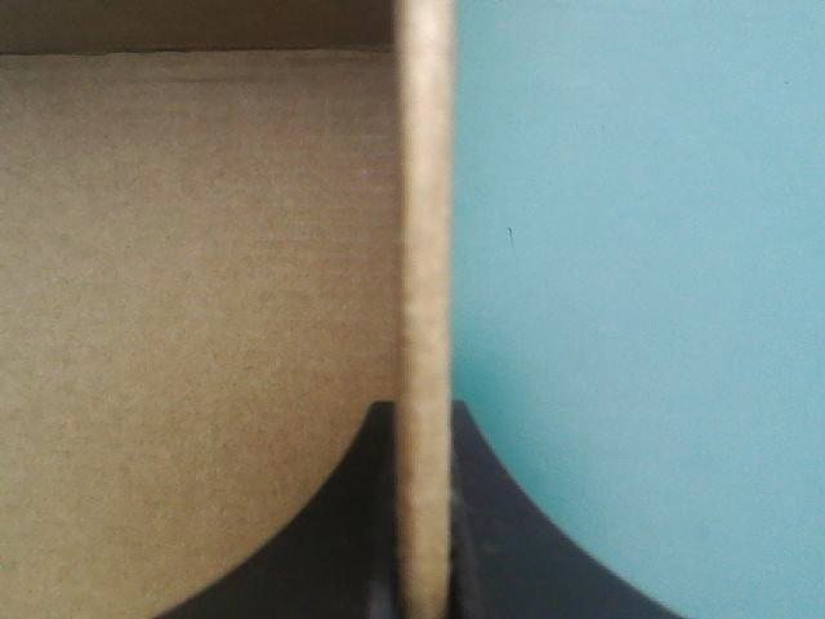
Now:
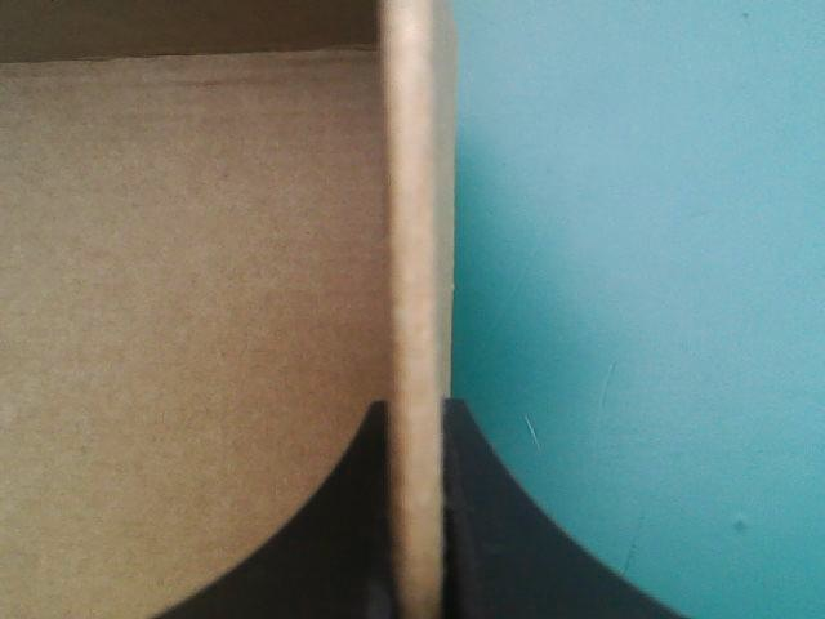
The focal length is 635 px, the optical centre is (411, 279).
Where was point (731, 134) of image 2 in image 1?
[499, 291]
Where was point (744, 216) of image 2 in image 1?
[503, 336]
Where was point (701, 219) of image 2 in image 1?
[480, 336]
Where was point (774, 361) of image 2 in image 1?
[515, 422]
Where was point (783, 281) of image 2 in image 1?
[522, 375]
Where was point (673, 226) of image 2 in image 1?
[465, 338]
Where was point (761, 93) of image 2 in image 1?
[515, 271]
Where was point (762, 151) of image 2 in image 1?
[514, 302]
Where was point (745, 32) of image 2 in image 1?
[509, 240]
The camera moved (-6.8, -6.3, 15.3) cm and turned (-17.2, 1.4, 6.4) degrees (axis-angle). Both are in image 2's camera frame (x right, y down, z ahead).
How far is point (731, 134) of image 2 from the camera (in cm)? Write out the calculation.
Match in image 1: (499, 291)
Lens distortion: small
Corrected for the turn = (499, 291) rotated by (17.2, -1.4, -6.4) degrees = (476, 87)
Parallax in x = 476 - 731 = -255 px
Pixels from centre = 476 - 411 = 65 px
Depth = (focal length * move right - pixels from centre * move ahead) / parallax = (635 * (-6.8) - 65 * 15.3) / (-255) = (-4318 - 994.5) / (-255) = -5312.5 / (-255) = 20.8 cm
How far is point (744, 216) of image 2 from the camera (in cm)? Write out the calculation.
Match in image 1: (503, 336)
Lens distortion: small
Corrected for the turn = (503, 336) rotated by (17.2, -1.4, -6.4) degrees = (484, 134)
Parallax in x = 484 - 744 = -260 px
Pixels from centre = 484 - 411 = 73 px
Depth = (focal length * move right - pixels from centre * move ahead) / parallax = (635 * (-6.8) - 73 * 15.3) / (-260) = (-4318 - 1116.9) / (-260) = -5434.9 / (-260) = 20.9 cm
